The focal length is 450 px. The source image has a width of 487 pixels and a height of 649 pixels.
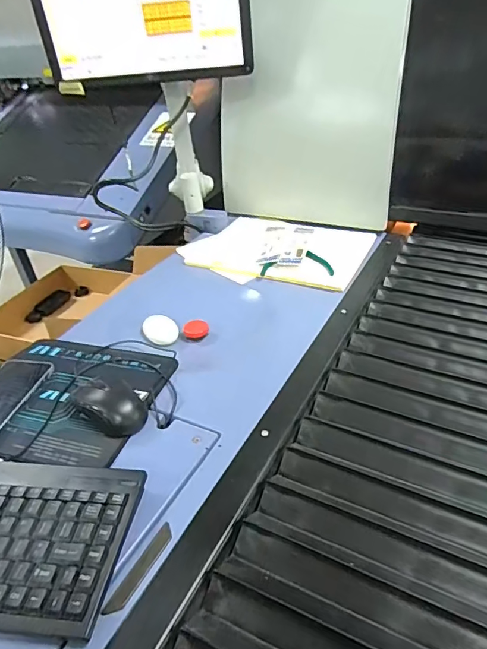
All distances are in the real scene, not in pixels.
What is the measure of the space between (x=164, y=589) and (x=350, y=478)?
0.20m

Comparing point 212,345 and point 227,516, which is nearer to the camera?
point 227,516

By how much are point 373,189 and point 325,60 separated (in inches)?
10.34

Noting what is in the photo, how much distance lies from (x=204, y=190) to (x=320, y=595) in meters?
0.88

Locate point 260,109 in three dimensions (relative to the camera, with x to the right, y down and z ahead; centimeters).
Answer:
(3.8, -45.4, 98.5)

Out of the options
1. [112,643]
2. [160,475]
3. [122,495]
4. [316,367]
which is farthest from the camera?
[316,367]

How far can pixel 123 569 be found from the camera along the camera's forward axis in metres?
0.38

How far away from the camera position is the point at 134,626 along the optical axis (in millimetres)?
338

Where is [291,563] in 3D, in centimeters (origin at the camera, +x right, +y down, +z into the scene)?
(4.2, 21.1, 37.8)

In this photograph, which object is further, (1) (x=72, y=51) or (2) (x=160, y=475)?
(1) (x=72, y=51)

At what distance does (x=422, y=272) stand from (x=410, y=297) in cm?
9.6

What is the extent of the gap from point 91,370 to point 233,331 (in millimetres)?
226

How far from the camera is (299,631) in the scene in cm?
33.6

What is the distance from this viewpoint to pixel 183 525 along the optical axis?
40.9cm

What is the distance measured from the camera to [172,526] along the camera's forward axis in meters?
0.41

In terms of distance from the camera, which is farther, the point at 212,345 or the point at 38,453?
the point at 212,345

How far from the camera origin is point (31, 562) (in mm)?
367

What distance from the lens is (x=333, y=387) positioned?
0.57m

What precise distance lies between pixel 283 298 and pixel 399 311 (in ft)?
0.63

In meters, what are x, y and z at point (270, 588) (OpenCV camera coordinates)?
(0.023, 0.223, 0.361)

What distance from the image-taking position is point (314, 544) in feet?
1.29

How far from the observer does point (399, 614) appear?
339 mm

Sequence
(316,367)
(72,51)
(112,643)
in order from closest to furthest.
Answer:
(112,643), (316,367), (72,51)
